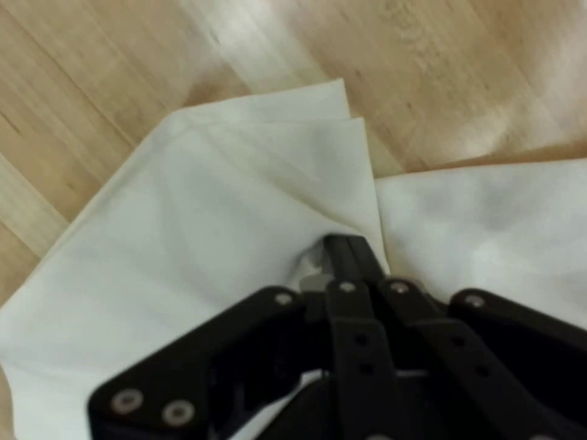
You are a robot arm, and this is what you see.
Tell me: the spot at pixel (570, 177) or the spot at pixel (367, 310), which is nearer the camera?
spot at pixel (367, 310)
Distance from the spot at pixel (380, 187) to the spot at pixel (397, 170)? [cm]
1.1
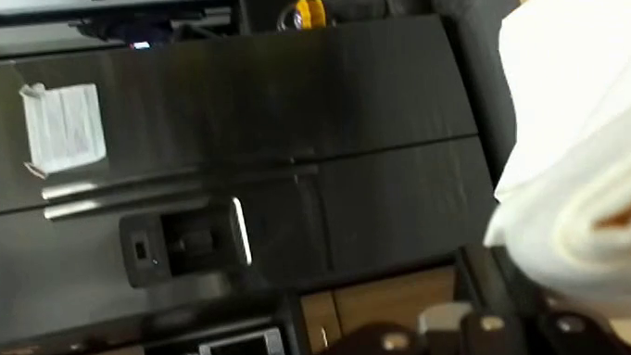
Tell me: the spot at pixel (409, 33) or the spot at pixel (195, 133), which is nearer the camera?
spot at pixel (195, 133)
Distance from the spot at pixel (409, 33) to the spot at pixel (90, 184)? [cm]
121.0
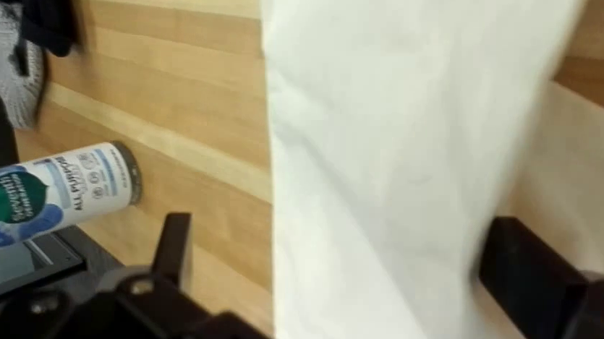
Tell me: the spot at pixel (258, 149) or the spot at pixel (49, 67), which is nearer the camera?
spot at pixel (258, 149)
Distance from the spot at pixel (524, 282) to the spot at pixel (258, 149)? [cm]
26.6
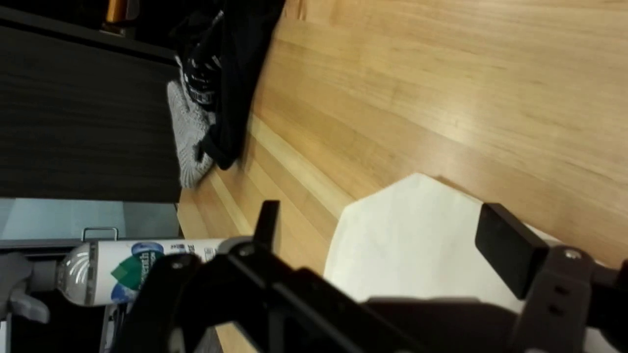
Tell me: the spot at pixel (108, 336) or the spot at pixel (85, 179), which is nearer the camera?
spot at pixel (85, 179)
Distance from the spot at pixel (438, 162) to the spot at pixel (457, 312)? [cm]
16.0
